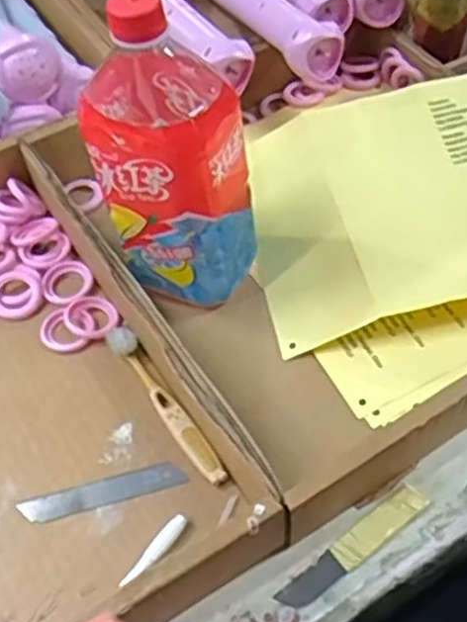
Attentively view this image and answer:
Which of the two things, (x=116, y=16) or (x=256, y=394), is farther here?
(x=256, y=394)

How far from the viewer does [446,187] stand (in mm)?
575

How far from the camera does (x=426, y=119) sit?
0.60 metres

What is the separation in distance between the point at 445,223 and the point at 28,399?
0.32 meters

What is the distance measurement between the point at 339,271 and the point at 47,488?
0.24 m

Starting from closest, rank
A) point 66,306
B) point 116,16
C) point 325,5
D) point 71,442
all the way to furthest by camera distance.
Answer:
point 116,16 → point 71,442 → point 66,306 → point 325,5

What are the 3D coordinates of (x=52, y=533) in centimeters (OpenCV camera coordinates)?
(-10.7, 13.3, 45.9)

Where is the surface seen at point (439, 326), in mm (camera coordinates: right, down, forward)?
(147, 11, 526)

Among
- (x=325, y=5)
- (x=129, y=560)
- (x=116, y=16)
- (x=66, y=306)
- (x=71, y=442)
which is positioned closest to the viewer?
(x=116, y=16)

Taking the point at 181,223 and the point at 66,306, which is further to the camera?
the point at 66,306

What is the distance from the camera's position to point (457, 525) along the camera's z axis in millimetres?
448

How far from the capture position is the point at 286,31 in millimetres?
612

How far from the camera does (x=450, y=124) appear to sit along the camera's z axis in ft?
1.95

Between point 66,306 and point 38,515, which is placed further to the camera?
point 66,306

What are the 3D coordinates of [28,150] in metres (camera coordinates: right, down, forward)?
(-0.157, -0.124, 0.598)

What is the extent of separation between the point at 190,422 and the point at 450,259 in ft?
0.70

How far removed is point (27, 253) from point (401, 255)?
0.924 ft

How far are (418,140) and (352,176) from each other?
0.231 feet

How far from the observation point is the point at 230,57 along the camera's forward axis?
606 mm

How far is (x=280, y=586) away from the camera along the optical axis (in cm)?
43.3

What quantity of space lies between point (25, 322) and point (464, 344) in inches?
12.35

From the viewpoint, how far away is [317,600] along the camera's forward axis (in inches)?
16.85

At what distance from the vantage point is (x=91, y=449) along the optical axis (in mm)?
491
